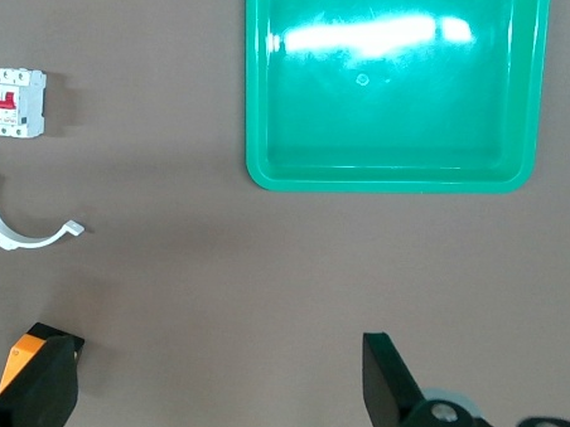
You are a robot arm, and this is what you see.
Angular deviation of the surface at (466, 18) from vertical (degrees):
89 deg
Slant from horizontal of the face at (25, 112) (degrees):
87 deg
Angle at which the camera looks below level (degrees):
75 deg
